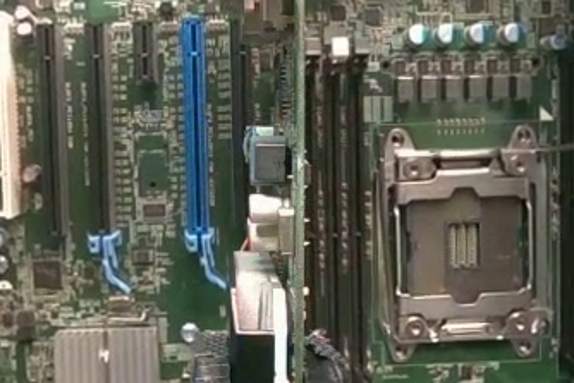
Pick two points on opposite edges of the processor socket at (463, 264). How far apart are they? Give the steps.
Physical size: about 8.3 cm
Edges: (462, 152), (464, 341)
Size in the image = sqrt((464 - 462)^2 + (341 - 152)^2) = 189 px
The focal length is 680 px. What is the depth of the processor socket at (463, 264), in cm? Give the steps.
Depth = focal length * physical size / size in the image = 680 * 8.3 / 189 = 29.9 cm
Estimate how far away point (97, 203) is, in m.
0.29
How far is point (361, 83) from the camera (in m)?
0.29
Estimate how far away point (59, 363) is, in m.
0.29
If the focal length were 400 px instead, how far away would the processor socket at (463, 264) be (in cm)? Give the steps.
Depth = focal length * physical size / size in the image = 400 * 8.3 / 189 = 17.6 cm
